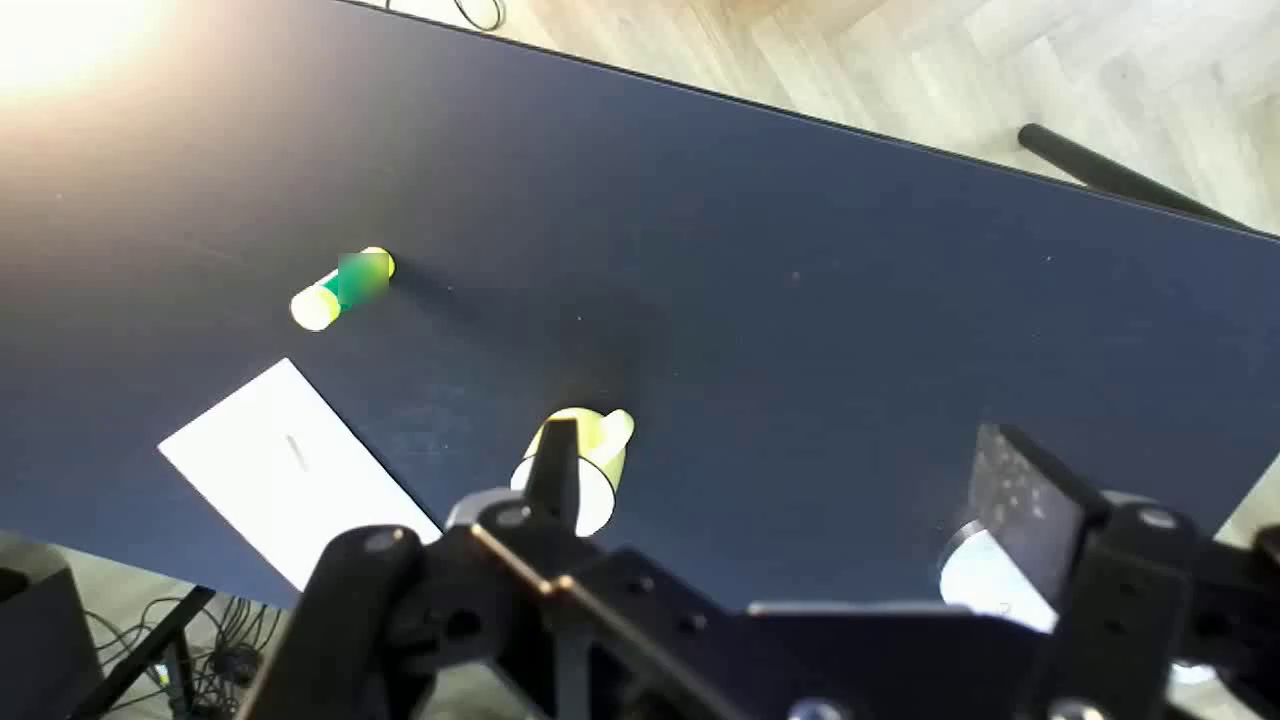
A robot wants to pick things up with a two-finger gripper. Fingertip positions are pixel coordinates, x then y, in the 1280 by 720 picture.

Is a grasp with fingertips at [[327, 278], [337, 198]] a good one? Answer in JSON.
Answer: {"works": false, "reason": "finger_hits_object"}

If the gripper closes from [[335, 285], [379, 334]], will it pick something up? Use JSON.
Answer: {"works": false, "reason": "finger_hits_object"}

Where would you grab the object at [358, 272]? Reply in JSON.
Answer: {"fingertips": [[310, 270], [353, 321]]}

